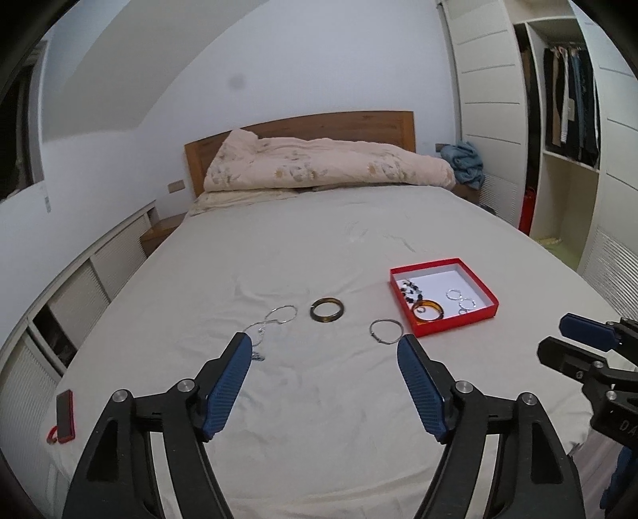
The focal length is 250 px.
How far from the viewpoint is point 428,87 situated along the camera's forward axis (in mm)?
1463

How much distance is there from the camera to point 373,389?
36.1cm

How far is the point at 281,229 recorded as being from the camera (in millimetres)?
990

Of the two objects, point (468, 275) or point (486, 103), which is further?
point (486, 103)

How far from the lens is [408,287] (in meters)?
0.570

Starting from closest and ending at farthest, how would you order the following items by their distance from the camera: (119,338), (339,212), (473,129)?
(119,338) → (339,212) → (473,129)

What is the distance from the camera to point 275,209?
4.073ft

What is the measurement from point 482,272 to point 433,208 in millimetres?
552

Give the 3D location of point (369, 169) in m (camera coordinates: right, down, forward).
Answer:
(0.270, -0.603, 1.359)

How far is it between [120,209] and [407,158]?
79.29 inches

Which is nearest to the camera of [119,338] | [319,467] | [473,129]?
[319,467]

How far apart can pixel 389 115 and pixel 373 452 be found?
1995 mm

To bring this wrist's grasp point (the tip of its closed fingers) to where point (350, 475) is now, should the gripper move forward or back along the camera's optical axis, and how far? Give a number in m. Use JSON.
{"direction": "forward", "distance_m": 0.111}

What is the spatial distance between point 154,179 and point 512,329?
2.434m

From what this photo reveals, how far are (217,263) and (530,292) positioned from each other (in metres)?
0.978

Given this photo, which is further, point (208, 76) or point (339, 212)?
point (208, 76)

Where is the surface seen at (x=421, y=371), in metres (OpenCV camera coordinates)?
(0.038, 0.040, 0.086)

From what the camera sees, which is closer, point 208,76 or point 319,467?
point 319,467

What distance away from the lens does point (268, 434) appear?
306 mm

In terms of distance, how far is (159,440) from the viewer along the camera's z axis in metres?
0.275

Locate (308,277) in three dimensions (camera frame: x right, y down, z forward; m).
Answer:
(-0.045, 0.018, 0.663)

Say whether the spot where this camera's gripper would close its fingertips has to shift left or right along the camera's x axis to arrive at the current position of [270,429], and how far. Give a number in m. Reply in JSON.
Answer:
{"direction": "left", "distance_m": 0.083}

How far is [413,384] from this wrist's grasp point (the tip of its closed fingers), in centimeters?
5.7

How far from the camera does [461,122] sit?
1589 mm

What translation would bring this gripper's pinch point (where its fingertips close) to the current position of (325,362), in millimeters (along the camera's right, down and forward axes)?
(1, 130, 289)

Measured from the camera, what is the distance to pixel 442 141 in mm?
1729

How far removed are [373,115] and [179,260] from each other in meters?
1.641
